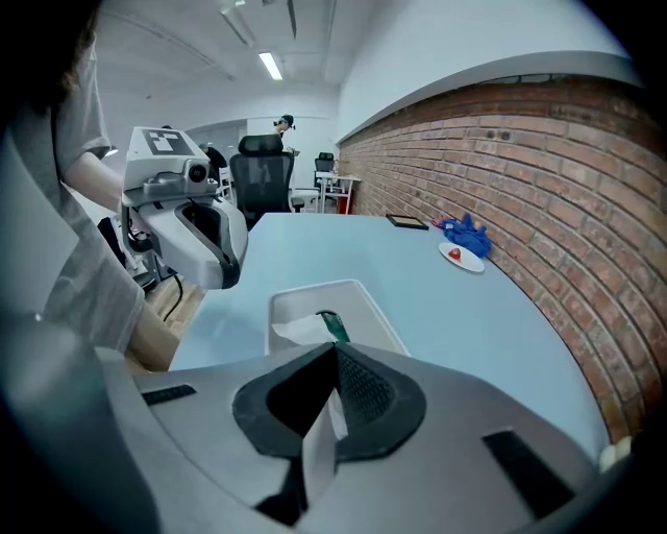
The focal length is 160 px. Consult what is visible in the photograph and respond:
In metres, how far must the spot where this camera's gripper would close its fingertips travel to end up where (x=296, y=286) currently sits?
0.174

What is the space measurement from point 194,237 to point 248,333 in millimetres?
147

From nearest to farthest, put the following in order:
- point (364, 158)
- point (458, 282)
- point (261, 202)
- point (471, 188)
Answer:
point (458, 282)
point (471, 188)
point (261, 202)
point (364, 158)

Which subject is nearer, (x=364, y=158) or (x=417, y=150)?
(x=417, y=150)

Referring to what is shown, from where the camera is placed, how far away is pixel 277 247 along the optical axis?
1.202 ft

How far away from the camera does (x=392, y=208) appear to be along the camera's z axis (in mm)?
1193

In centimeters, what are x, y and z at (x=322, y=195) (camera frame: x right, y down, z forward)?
(-20.4, -105.6, 223.5)

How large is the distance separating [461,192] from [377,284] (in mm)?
648

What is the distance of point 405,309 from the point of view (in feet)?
0.809

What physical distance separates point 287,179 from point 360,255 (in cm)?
108.0

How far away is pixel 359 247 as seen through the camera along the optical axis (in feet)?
1.308

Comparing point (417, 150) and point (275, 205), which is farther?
point (275, 205)

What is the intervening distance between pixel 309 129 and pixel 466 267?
4452 mm

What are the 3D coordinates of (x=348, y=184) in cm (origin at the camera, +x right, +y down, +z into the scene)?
(17.8, -117.2, 209.8)

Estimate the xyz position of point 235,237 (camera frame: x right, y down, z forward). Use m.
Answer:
(-0.082, -0.023, 0.114)

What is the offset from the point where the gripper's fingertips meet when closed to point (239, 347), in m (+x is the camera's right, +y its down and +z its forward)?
(-0.115, 0.050, 0.060)

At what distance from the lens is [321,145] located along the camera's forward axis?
331.0 centimetres

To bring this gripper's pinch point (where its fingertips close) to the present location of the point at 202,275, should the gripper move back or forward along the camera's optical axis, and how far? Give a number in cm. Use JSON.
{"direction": "back", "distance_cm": 2.0}

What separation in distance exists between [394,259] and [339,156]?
4.241m

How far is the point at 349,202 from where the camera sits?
2.587 metres

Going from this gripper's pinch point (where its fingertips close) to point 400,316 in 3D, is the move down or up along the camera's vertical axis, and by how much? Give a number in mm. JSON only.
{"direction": "down", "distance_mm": 27}

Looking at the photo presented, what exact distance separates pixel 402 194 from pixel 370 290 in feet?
3.378

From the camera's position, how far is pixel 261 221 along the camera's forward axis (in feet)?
1.630

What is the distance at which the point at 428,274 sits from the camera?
33.2 cm

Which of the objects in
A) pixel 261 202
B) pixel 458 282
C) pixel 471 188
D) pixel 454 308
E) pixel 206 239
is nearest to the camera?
pixel 206 239

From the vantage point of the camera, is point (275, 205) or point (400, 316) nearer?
point (400, 316)

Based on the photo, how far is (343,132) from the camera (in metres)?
2.396
